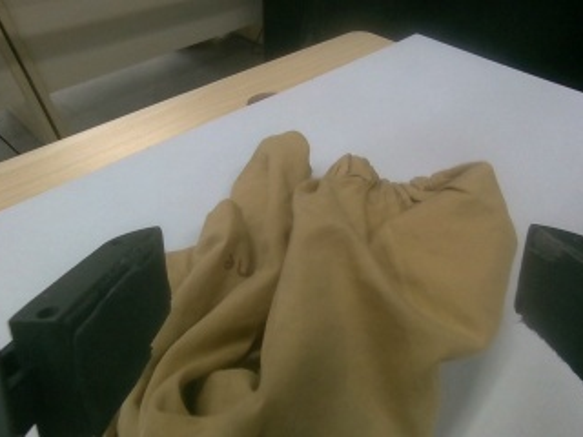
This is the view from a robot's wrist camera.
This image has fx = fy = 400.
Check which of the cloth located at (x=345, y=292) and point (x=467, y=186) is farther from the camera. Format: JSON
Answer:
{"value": "point (x=467, y=186)"}
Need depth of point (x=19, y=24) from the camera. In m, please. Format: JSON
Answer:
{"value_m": 1.137}
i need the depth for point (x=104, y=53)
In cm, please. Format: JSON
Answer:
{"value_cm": 133.0}
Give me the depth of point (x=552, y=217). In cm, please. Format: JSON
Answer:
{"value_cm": 28.7}
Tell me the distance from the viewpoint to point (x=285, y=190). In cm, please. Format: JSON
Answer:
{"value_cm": 23.9}
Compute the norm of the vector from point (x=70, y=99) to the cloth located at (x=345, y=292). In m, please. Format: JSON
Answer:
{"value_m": 1.755}
